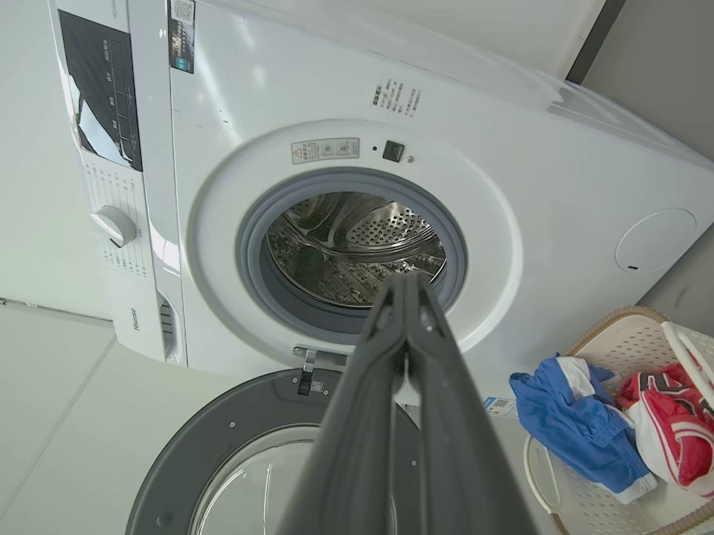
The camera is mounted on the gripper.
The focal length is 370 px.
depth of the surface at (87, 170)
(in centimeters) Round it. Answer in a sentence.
The estimated depth of the surface at (87, 170) from the camera is 49 cm.
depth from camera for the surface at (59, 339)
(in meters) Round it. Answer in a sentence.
The camera sees the surface at (59, 339) at a depth of 1.96 m.
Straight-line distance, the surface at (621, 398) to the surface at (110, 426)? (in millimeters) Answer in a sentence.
Taking depth into account, the surface at (621, 398) and the surface at (110, 426) are 1897 mm apart.
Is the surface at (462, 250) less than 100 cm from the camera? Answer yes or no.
Yes
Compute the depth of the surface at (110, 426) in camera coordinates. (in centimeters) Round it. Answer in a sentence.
The surface at (110, 426) appears at a camera distance of 166 cm.
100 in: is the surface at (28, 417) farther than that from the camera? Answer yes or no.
No
